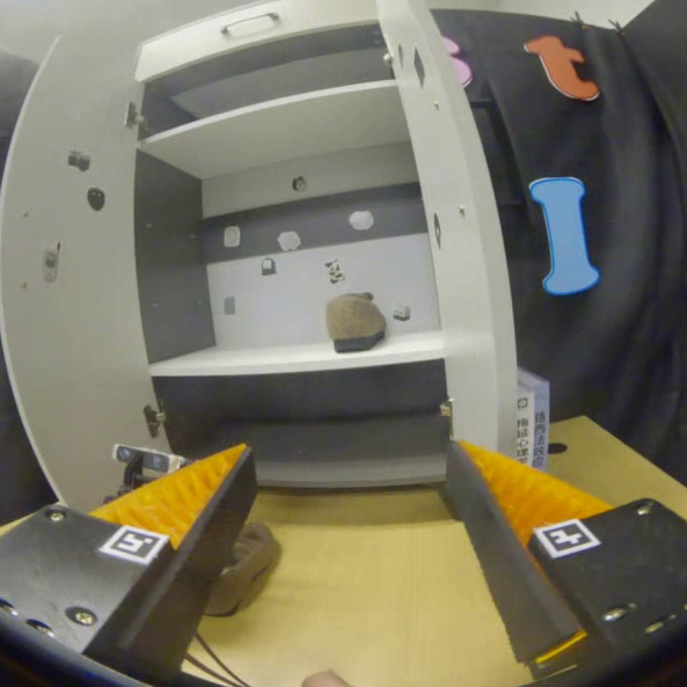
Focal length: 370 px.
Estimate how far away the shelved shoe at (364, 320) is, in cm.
58.6
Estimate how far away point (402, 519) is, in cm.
53.6
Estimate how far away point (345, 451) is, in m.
0.566
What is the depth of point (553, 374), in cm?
81.1
